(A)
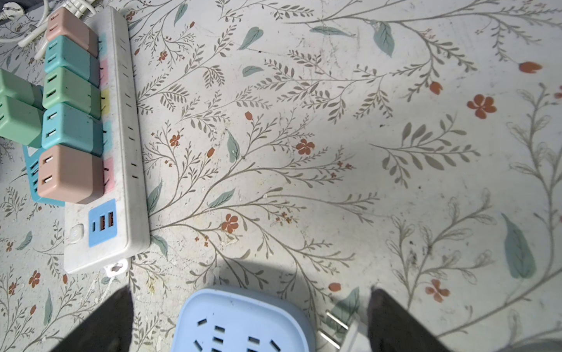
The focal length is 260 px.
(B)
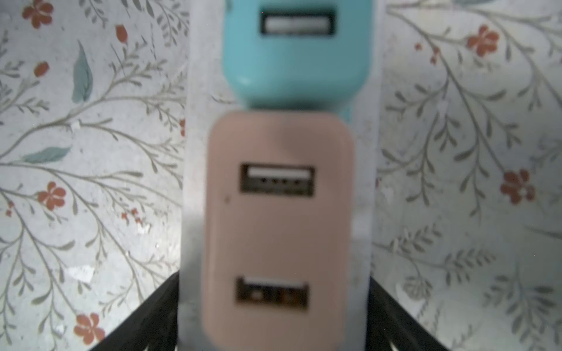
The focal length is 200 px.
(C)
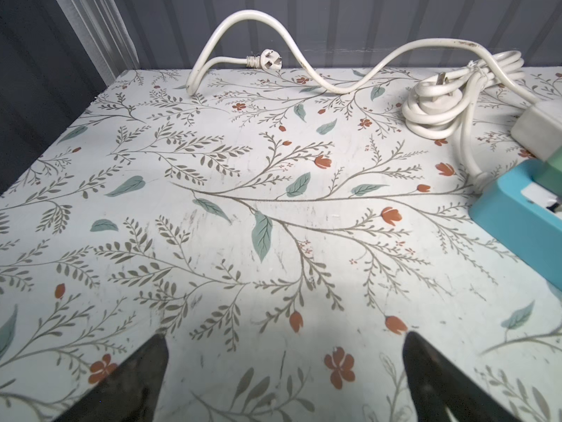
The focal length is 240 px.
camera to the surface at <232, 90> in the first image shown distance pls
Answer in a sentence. The camera is 26.1 cm from the surface at <232, 90> in the first image shown.
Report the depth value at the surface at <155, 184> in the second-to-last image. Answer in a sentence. The camera is 11.1 cm from the surface at <155, 184> in the second-to-last image.
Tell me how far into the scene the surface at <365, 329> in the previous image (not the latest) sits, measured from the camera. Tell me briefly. 7.9 cm.
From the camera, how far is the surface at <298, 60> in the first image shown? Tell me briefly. It's roughly 24.9 cm from the lens.
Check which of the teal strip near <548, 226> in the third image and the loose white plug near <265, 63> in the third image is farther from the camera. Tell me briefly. The more distant is the loose white plug.
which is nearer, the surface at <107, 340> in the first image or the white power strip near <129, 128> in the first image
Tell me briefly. The surface at <107, 340> in the first image, it seems.
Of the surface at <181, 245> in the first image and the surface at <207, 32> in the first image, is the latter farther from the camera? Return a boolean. True
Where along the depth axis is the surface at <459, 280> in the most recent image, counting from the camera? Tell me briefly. I'd estimate 14.8 cm.
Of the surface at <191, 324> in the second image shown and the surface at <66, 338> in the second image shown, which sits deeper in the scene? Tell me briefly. Farther: the surface at <66, 338> in the second image shown
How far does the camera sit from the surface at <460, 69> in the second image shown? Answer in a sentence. The surface at <460, 69> in the second image shown sits about 10.6 cm away.
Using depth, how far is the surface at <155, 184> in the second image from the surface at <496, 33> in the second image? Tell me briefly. Approximately 20.0 cm.
